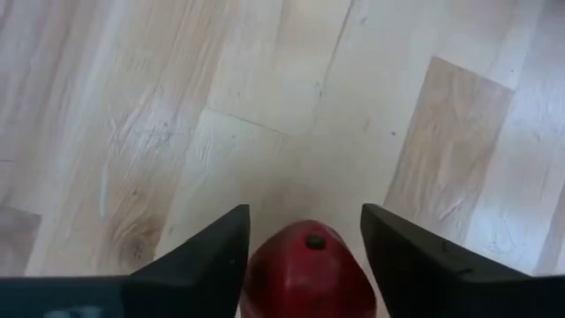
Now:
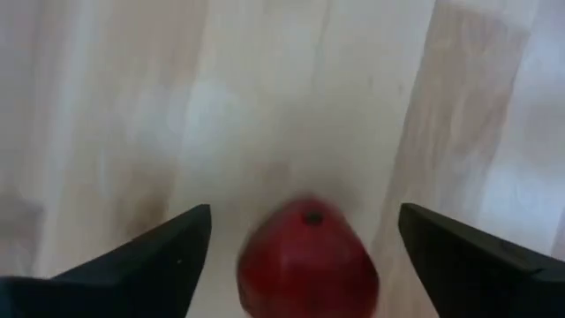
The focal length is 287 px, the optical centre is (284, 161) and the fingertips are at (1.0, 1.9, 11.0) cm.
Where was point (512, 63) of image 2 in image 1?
[498, 117]
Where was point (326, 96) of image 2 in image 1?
[325, 136]
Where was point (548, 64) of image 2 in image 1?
[529, 120]
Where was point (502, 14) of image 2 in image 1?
[490, 75]
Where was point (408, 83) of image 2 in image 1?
[401, 130]
